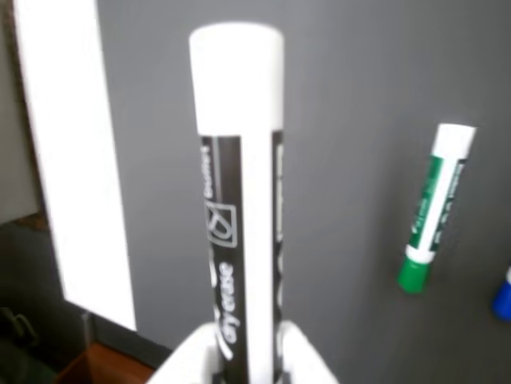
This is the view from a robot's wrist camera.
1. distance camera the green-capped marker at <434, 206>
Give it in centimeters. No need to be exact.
16 cm.
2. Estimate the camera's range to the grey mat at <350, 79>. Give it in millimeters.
184 mm.
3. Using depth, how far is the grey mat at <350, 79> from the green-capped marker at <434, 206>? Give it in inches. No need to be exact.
4 in.
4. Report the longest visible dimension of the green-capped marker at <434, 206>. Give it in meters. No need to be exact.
0.11 m.
